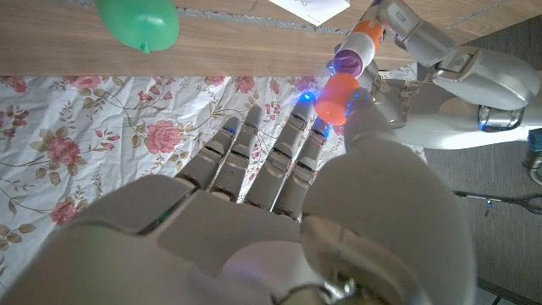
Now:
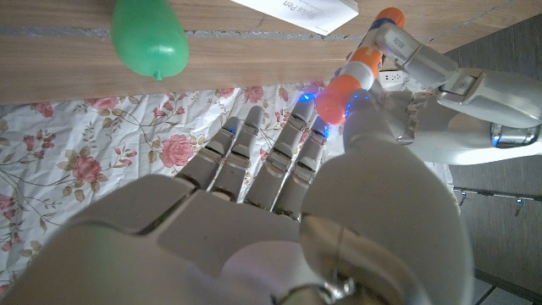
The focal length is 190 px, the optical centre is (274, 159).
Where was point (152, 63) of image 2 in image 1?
[139, 33]
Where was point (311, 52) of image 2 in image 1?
[303, 43]
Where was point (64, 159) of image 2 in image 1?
[38, 139]
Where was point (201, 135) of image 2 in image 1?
[188, 122]
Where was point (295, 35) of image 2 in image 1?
[287, 23]
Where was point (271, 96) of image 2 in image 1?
[262, 87]
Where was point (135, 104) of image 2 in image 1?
[120, 86]
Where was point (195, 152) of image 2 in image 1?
[182, 140]
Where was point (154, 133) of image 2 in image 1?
[139, 117]
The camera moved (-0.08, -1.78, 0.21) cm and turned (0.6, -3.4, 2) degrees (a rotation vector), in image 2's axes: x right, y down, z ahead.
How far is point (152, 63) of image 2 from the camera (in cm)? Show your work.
Same point in image 1: (139, 33)
Lens distortion: small, but non-square pixels can throw off triangulation
Depth ≈ 19.3 cm
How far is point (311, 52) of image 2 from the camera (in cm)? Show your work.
Same point in image 1: (303, 43)
Lens distortion: small, but non-square pixels can throw off triangulation
Depth ≈ 41.4 cm
